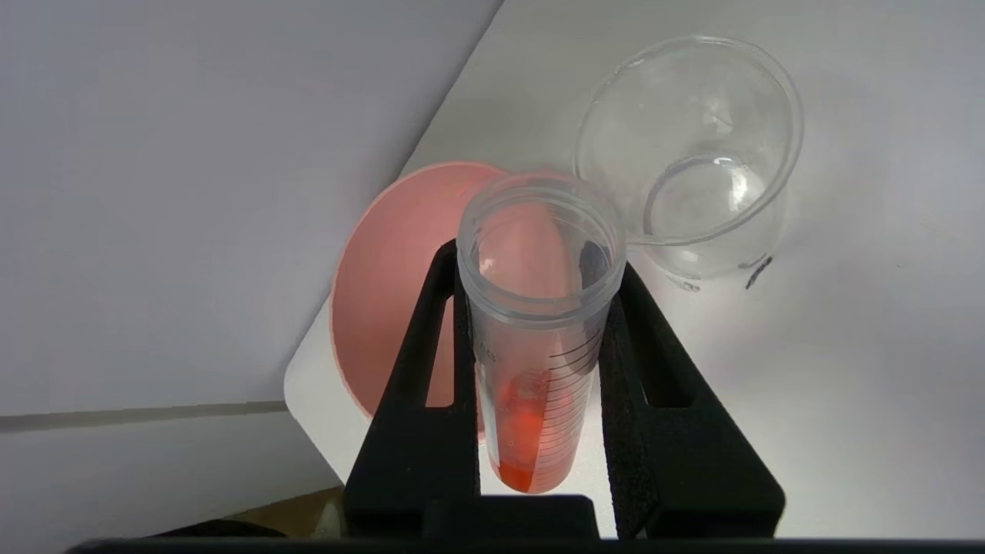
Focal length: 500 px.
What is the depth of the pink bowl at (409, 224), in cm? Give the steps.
Physical span ≈ 13.1 cm
Edges: (339, 367), (450, 162)
Span in the image = √((450 - 339)² + (367 - 162)²) = 233 px
Distance = focal length · physical span / span in the image = 500 · 13.1 / 233 = 28.1 cm
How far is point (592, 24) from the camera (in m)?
0.328
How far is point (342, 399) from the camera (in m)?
0.377
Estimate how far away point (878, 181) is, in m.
0.238
